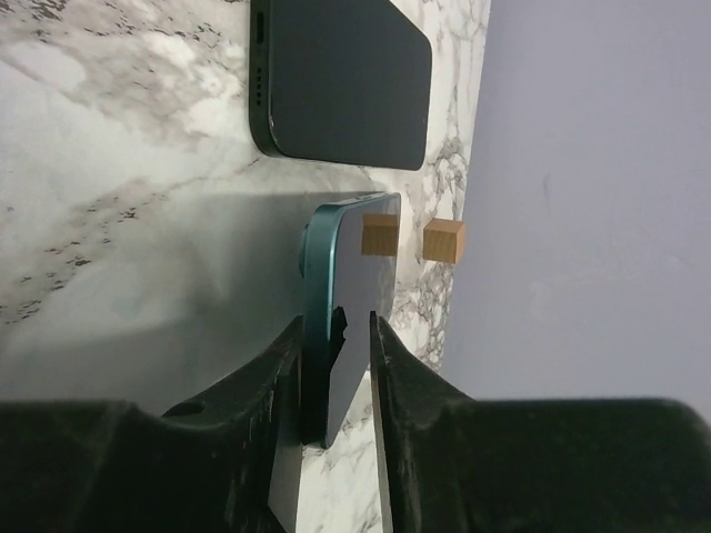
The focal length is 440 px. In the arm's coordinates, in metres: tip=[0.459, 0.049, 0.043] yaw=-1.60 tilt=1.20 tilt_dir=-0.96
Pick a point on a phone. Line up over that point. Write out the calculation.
Phone: at (349, 280)
Spot straight below the gripper: (340, 326)
Error right in the picture ≈ -0.003 m
Error up in the picture ≈ 0.018 m
Picture right, in the arm's axes = (cos(yaw), sin(yaw)) = (cos(-1.60), sin(-1.60)) = (-0.029, -1.000)
Picture up, in the arm's axes = (-sin(yaw), cos(yaw)) = (1.000, -0.029)
Move = error right × picture right + error up × picture up = -0.003 × (-0.029, -1.000) + 0.018 × (1.000, -0.029) = (0.018, 0.002) m
Goal = tip + move = (0.459, 0.049) + (0.018, 0.002) = (0.477, 0.051) m
Length of the move = √(0.018² + 0.002²) = 0.018 m
Already lined up (within 0.02 m)? 0.018 < 0.02, so yes
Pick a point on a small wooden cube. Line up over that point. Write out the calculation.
Small wooden cube: at (446, 235)
Spot straight below the gripper: (340, 326)
Error right in the picture ≈ 0.182 m
Error up in the picture ≈ -0.004 m
Picture right, in the arm's axes = (cos(yaw), sin(yaw)) = (cos(-1.60), sin(-1.60)) = (-0.029, -1.000)
Picture up, in the arm's axes = (-sin(yaw), cos(yaw)) = (1.000, -0.029)
Move = error right × picture right + error up × picture up = 0.182 × (-0.029, -1.000) + (-0.004) × (1.000, -0.029) = (-0.009, -0.182) m
Goal = tip + move = (0.459, 0.049) + (-0.009, -0.182) = (0.450, -0.133) m
Length of the move = √((-0.009)² + (-0.182)²) = 0.182 m
Already lined up (within 0.02 m)? 0.182 ≥ 0.02, so no
